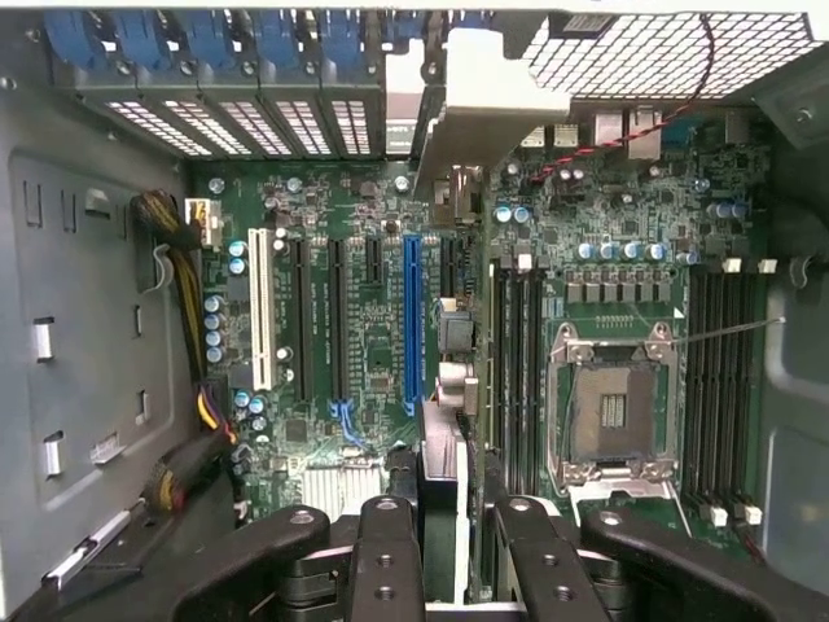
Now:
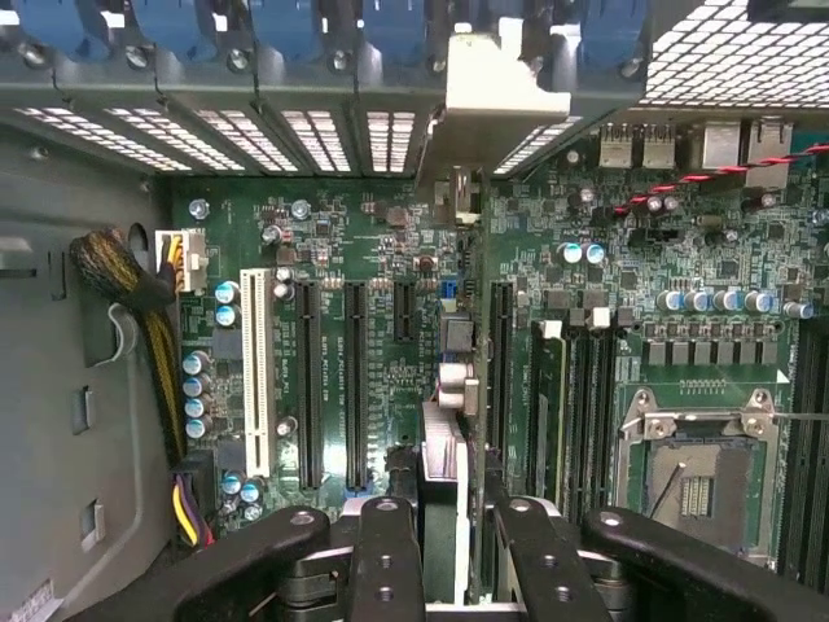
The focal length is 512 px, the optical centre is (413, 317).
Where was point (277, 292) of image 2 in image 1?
[276, 246]
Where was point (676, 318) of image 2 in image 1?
[590, 266]
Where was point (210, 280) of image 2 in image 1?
[225, 240]
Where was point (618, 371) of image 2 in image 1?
[545, 309]
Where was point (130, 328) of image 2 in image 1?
[168, 267]
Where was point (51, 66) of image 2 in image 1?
[134, 75]
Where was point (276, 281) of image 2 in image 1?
[275, 239]
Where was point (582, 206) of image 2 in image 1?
[511, 178]
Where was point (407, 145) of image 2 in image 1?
[366, 130]
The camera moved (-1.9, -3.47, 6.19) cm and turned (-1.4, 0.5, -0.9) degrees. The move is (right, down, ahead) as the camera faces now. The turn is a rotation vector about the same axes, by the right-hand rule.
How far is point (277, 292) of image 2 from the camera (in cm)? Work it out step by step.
In image 1: (276, 246)
Lens distortion: small
With the camera's turn undone = (276, 246) rotated by (1.4, -0.5, 0.9) degrees = (272, 231)
Parallax in y = 231 - 292 = -61 px
Pixels from centre = 231 - 317 = -86 px
Depth = (focal length · move down - pixels from centre · move ahead) / parallax = (512 · (-3.47) - (-86) · 6.19) / (-61) = (-1776.64 - (-532.34)) / (-61) = -1244.3 / (-61) = 20.4 cm
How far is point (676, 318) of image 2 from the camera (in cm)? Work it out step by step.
In image 1: (590, 266)
Lens distortion: small
With the camera's turn undone = (590, 266) rotated by (1.4, -0.5, 0.9) degrees = (586, 256)
Parallax in x = 586 - 676 = -90 px
Pixels from centre = 586 - 413 = 173 px
Depth = (focal length · move right - pixels from centre · move ahead) / parallax = (512 · (-1.9) - 173 · 6.19) / (-90) = (-972.8 - 1070.87) / (-90) = -2043.67 / (-90) = 22.7 cm
